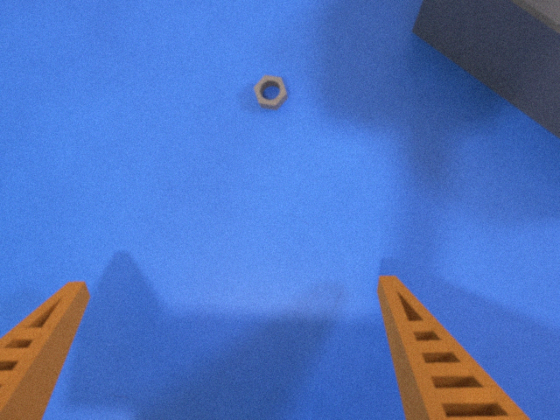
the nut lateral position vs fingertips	right: 0.010 m
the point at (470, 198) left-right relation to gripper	right
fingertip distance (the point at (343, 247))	0.038 m
